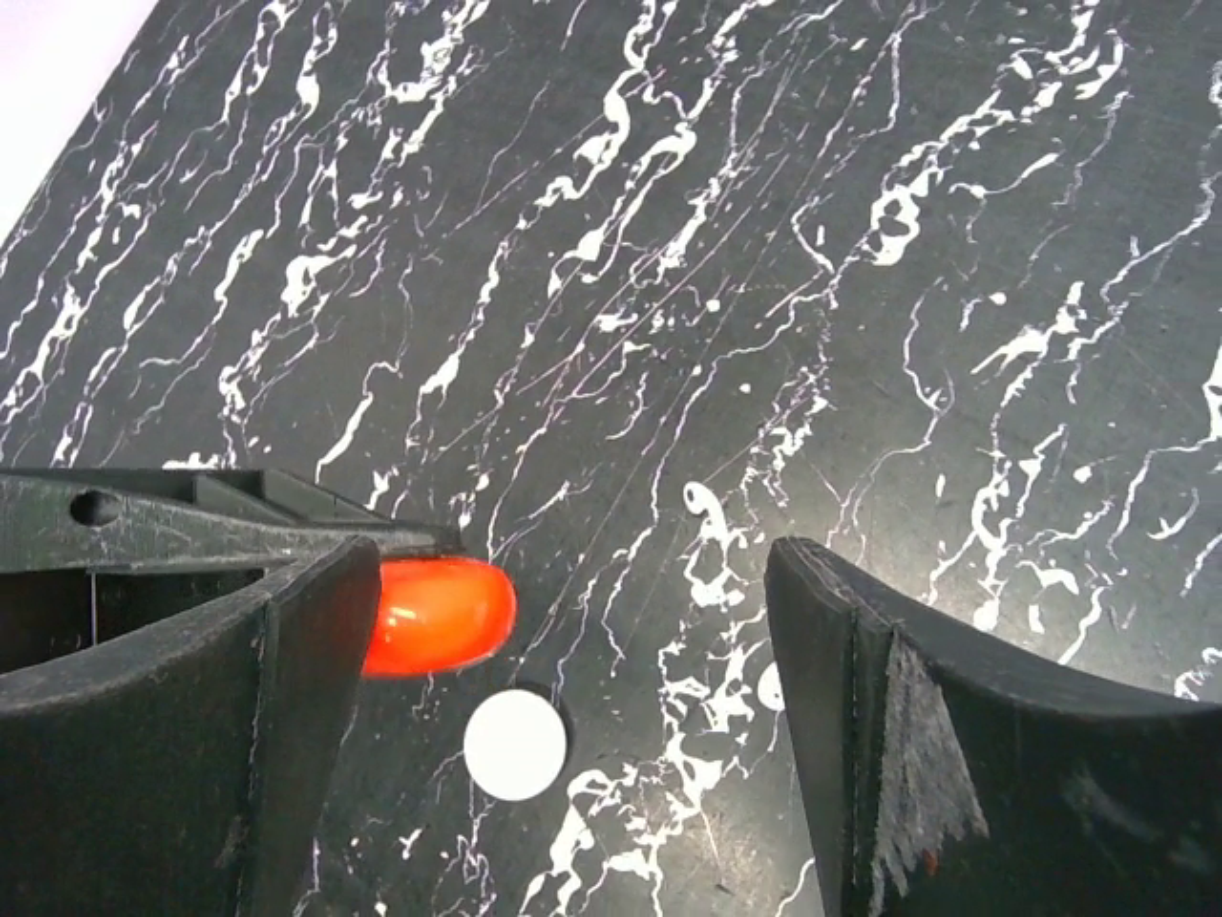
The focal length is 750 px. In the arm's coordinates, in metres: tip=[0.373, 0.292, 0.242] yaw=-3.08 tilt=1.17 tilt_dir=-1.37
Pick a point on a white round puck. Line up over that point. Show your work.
White round puck: at (516, 742)
Where the gripper would land: (724, 619)
Offset right in the picture ≈ -0.100 m
Offset up in the picture ≈ -0.055 m
Picture right, in the arm's axes = (cos(yaw), sin(yaw)) = (cos(-3.08), sin(-3.08)) = (-0.998, -0.062)
Picture up, in the arm's axes = (-sin(yaw), cos(yaw)) = (0.062, -0.998)
Move = offset right · picture right + offset up · picture up = -0.100 · (-0.998, -0.062) + (-0.055) · (0.062, -0.998) = (0.096, 0.061) m
Target = tip + move = (0.373, 0.292) + (0.096, 0.061) = (0.469, 0.353) m
Length of the move = √(0.096² + 0.061²) = 0.114 m
Lined up already (within 0.02 m)? 0.114 ≥ 0.02, so no
